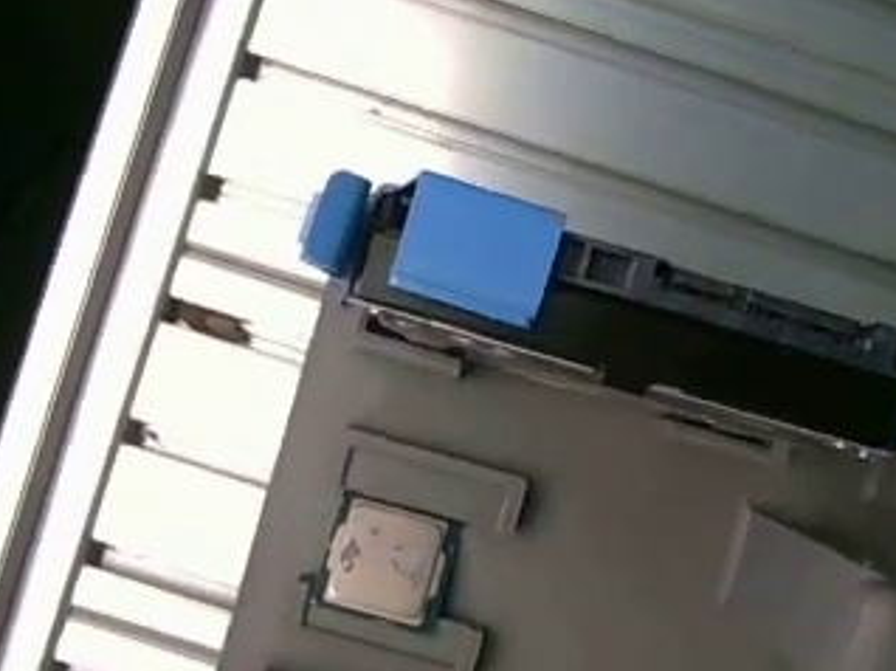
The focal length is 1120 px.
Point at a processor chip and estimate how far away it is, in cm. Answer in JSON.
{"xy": [387, 553], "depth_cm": 33.2}
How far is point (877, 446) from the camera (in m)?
0.193
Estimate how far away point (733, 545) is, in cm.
34.3
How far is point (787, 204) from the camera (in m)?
0.350
